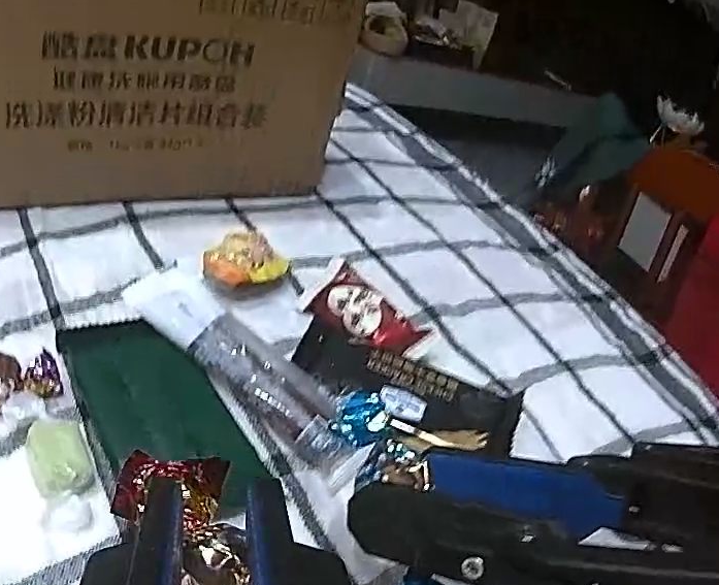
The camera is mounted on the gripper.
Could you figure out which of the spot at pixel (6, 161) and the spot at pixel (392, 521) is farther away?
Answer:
The spot at pixel (6, 161)
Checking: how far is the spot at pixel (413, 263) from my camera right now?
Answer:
Approximately 35.5 centimetres
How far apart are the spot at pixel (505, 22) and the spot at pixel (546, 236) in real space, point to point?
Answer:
Approximately 272.0 centimetres
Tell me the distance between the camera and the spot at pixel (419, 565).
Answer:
Approximately 12.9 centimetres
